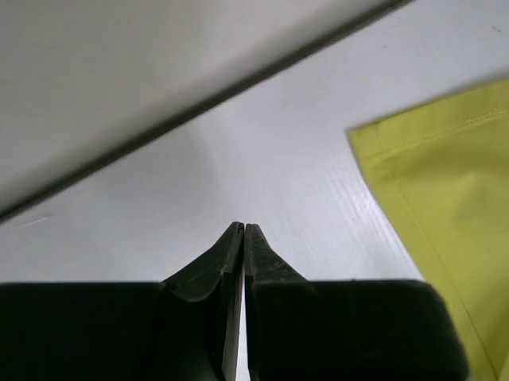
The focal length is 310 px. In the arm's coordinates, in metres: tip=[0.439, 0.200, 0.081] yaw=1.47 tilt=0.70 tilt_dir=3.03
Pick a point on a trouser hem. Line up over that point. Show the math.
Trouser hem: pixel (445, 182)
Going straight down, the gripper lands at: (247, 201)
Error right in the picture ~ 0.131 m
Error up in the picture ~ 0.013 m
Picture right, in the arm's axes = (cos(yaw), sin(yaw)) = (cos(1.47), sin(1.47)) = (0.101, 0.995)
Picture up, in the arm's axes = (-sin(yaw), cos(yaw)) = (-0.995, 0.101)
Move = error right * picture right + error up * picture up = 0.131 * (0.101, 0.995) + 0.013 * (-0.995, 0.101) = (0.000, 0.132) m
Target = tip + move = (0.439, 0.200) + (0.000, 0.132) = (0.439, 0.332) m
Length of the move = sqrt(0.000**2 + 0.132**2) = 0.132 m
Lined up to begin with (within 0.02 m)? 0.132 >= 0.02, so no
